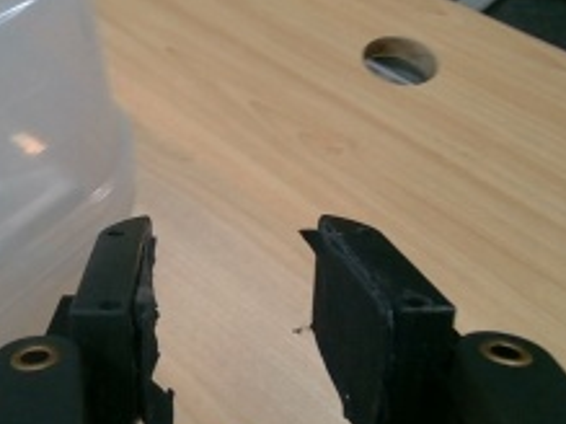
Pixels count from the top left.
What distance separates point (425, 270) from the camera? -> It's about 30.3 cm away.
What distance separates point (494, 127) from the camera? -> It's about 37.1 cm away.
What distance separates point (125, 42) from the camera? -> It's about 38.0 cm away.
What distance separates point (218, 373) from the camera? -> It's about 25.4 cm away.
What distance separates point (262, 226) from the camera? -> It's about 30.5 cm away.
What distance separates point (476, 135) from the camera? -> It's about 36.5 cm away.
